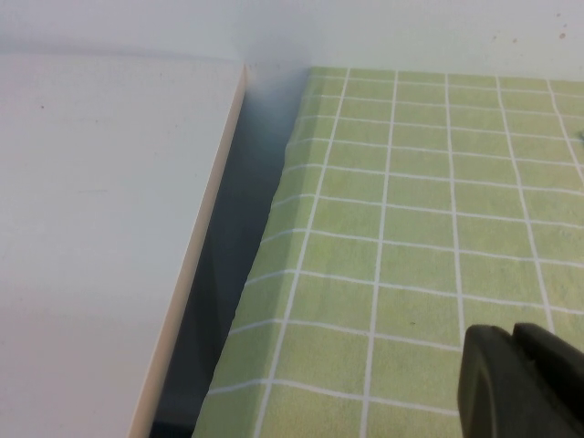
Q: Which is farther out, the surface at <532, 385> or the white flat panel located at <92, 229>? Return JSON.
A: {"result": "white flat panel located at <92, 229>"}
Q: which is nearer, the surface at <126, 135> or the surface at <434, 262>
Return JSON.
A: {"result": "surface at <434, 262>"}
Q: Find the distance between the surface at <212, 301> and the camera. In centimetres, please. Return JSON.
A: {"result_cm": 75.1}
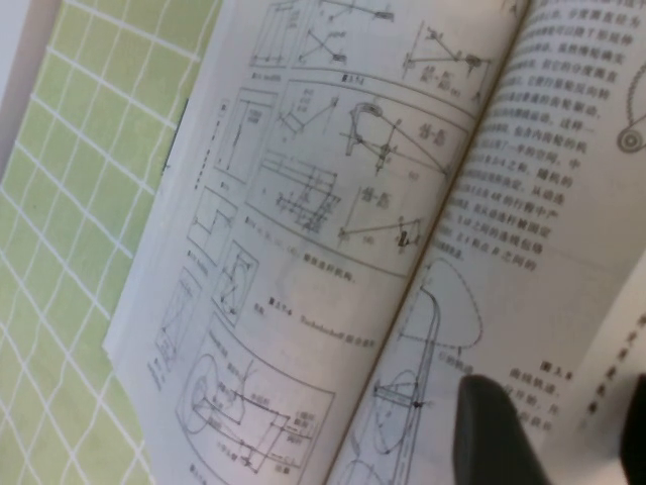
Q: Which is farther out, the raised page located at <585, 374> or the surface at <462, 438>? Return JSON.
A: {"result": "raised page located at <585, 374>"}
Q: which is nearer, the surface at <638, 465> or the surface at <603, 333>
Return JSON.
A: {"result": "surface at <638, 465>"}
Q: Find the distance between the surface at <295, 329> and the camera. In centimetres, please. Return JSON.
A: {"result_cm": 20.9}
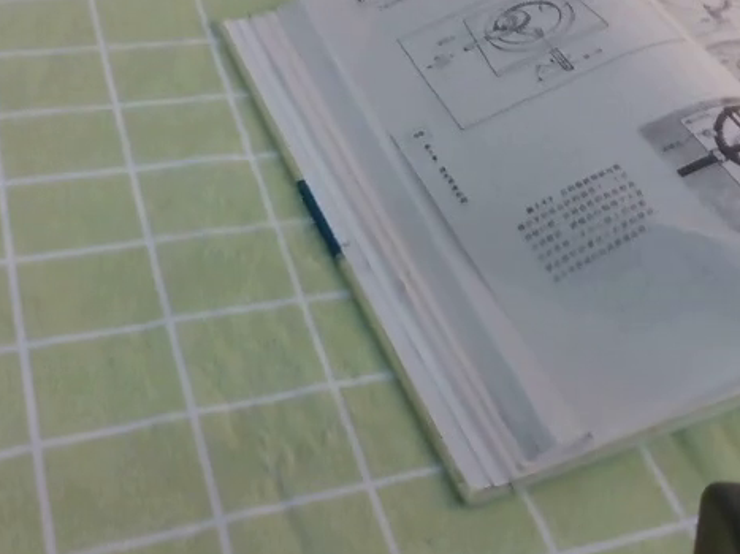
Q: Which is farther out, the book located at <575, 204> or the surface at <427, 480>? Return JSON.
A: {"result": "book located at <575, 204>"}
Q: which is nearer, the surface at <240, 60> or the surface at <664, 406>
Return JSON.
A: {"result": "surface at <664, 406>"}
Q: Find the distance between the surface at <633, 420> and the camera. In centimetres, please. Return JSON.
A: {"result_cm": 31.3}
